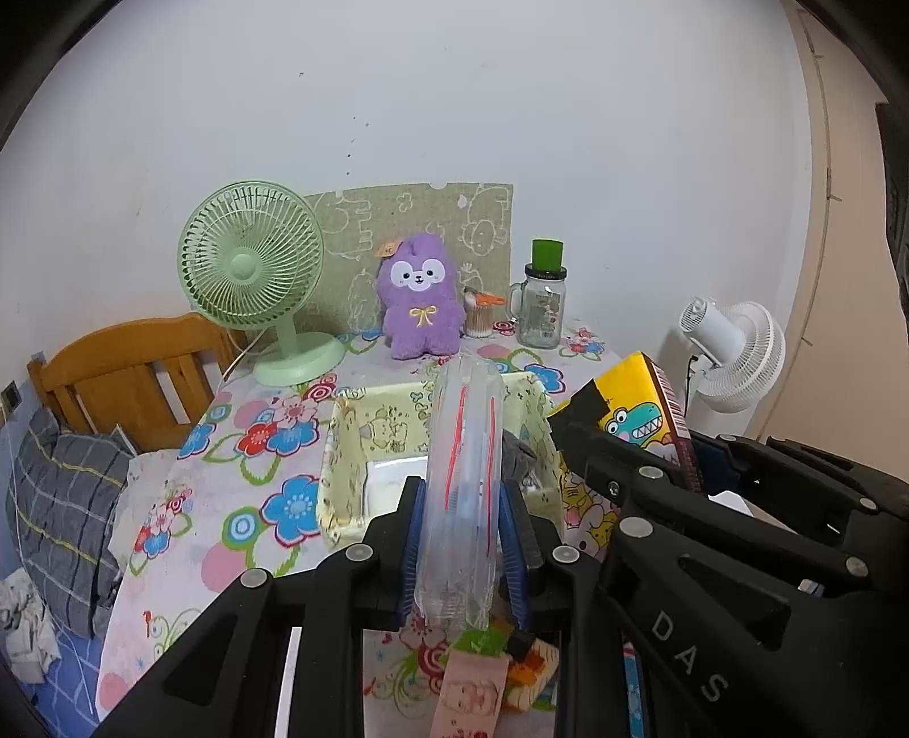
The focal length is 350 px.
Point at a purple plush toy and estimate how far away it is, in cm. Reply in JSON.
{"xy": [420, 303], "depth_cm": 54.6}
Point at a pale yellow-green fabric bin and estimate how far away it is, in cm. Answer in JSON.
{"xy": [346, 454], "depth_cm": 28.7}
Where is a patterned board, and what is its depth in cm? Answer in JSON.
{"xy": [478, 227], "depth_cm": 60.4}
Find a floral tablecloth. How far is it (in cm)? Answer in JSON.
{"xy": [226, 511], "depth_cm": 30.6}
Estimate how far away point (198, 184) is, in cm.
43.7
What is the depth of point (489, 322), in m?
0.63
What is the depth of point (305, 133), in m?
0.44
